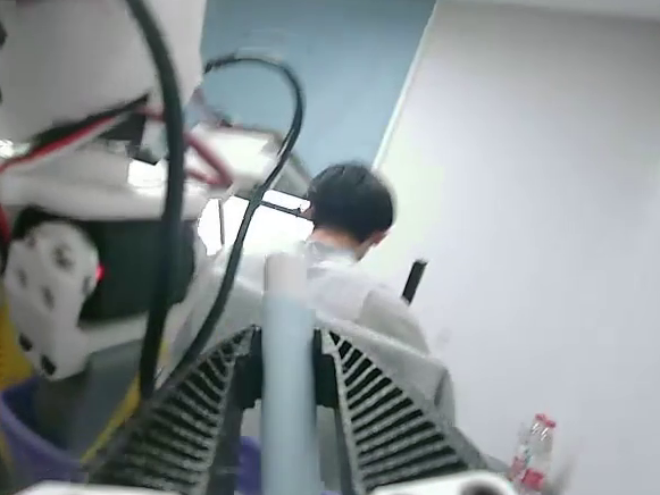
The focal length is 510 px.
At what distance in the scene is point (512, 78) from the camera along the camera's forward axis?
91.33 inches

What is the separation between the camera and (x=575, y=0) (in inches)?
89.93

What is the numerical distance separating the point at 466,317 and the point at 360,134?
38.89 inches

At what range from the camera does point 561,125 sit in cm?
220.5

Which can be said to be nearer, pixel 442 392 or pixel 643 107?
pixel 442 392

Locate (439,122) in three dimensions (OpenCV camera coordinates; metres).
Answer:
(0.497, -0.573, 2.367)

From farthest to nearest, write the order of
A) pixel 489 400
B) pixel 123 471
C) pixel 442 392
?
pixel 489 400
pixel 442 392
pixel 123 471

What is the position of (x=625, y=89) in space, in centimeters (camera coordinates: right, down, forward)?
(122.2, -65.6, 217.0)

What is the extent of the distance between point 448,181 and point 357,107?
595mm

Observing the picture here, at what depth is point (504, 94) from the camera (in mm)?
2311

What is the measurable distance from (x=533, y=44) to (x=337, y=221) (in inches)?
74.37

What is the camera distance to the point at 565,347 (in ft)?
6.516

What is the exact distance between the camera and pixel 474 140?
229.8cm

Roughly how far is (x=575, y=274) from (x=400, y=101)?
109.2 centimetres

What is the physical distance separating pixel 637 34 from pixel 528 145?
0.653m

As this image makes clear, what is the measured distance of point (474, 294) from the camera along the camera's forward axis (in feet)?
6.992

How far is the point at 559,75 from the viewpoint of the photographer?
226.4 cm

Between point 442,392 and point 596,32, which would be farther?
point 596,32

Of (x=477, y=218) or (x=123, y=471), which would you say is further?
(x=477, y=218)

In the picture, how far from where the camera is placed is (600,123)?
2163mm

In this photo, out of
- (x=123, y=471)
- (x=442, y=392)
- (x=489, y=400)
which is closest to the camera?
(x=123, y=471)

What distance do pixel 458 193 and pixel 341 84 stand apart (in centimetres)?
82.7

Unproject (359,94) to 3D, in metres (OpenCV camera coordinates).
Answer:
(0.144, -0.747, 2.528)
